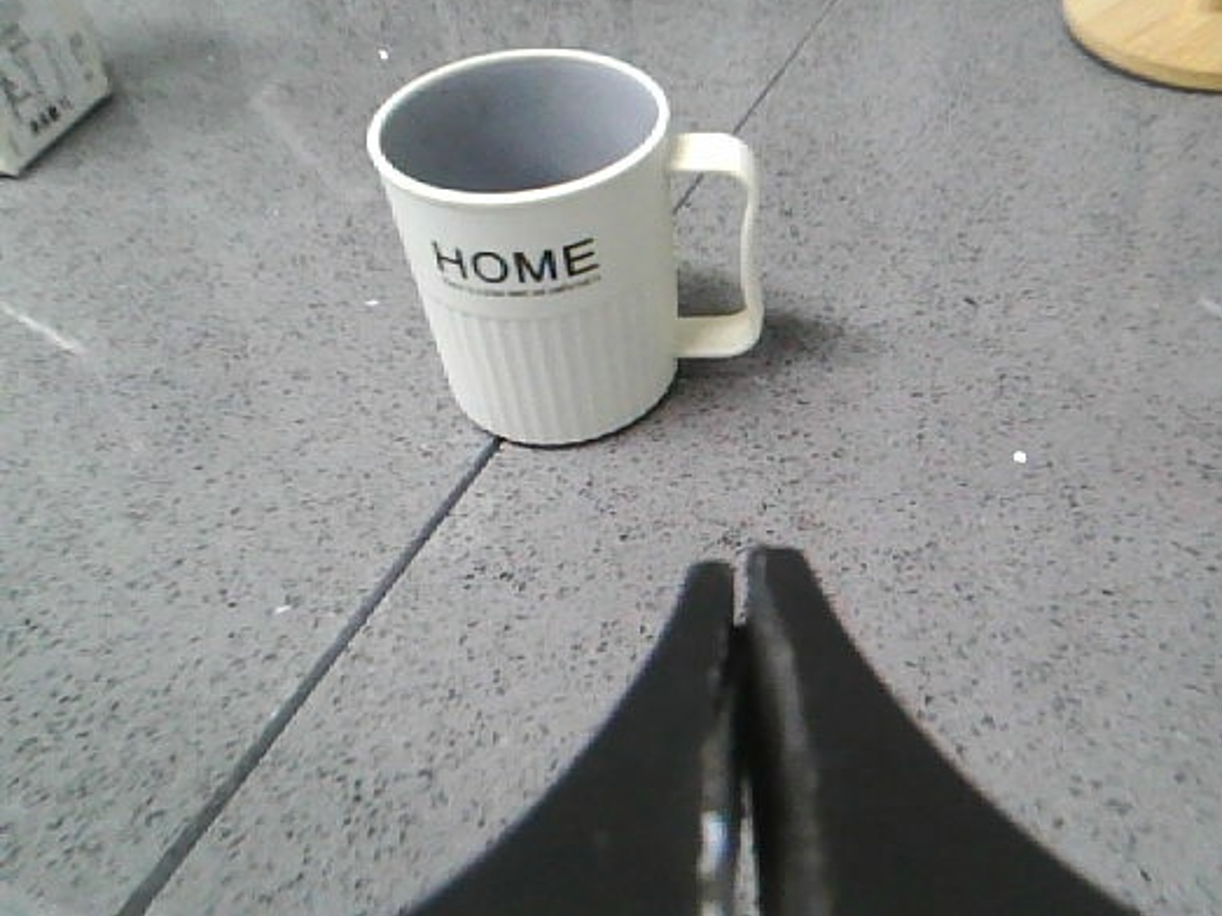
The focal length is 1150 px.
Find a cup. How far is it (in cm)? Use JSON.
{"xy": [526, 164], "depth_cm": 36.2}
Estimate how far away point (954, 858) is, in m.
0.07
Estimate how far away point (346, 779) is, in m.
0.28
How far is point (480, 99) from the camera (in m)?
0.34
